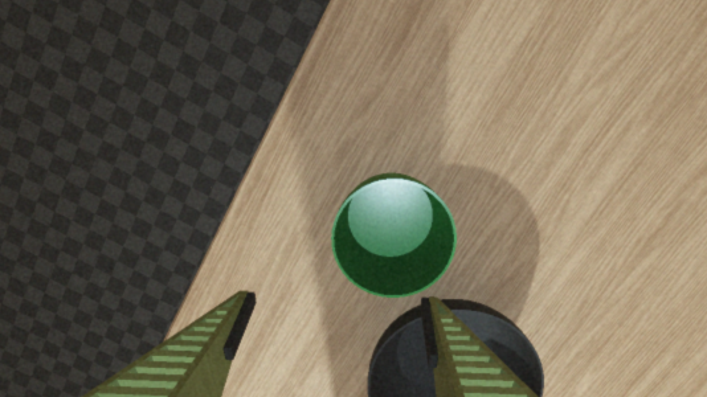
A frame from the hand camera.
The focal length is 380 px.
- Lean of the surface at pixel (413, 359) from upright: 90 degrees
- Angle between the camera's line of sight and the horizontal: 77 degrees
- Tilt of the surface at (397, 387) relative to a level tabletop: 42 degrees
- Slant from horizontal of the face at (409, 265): 83 degrees
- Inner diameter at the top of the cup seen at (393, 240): 7 cm
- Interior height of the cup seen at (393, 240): 5 cm
